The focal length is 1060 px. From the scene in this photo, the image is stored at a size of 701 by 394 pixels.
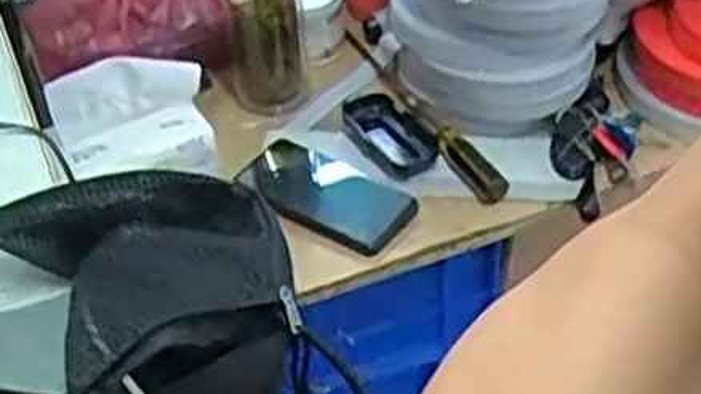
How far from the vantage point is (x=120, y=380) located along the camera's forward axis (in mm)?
422

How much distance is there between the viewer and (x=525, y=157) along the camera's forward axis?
1.00 meters

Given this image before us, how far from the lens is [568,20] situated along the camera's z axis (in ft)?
3.26

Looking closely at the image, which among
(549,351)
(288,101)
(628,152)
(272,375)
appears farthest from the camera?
(288,101)

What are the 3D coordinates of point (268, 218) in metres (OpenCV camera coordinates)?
(-0.042, 0.011, 0.544)

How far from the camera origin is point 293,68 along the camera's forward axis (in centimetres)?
108.8

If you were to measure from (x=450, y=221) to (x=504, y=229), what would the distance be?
0.05 m

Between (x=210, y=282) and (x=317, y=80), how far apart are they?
2.079 ft

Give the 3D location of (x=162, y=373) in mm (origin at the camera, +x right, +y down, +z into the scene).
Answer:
(-77, 72, 437)

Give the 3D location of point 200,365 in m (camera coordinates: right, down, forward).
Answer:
(-0.064, 0.072, 0.454)

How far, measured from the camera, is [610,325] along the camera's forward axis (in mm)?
293

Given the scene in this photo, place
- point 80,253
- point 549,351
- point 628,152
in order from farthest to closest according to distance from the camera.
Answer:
point 628,152 → point 80,253 → point 549,351

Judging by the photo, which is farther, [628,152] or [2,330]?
[628,152]

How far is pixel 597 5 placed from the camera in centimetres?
100.3

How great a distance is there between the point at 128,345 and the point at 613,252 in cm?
20.5

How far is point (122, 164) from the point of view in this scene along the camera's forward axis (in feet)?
3.17

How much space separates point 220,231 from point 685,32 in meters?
0.60

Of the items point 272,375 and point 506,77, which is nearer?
point 272,375

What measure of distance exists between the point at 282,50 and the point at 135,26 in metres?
0.15

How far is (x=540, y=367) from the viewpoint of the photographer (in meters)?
0.29

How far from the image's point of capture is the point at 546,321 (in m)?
0.30

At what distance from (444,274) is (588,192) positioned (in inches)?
6.26

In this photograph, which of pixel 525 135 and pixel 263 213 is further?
pixel 525 135
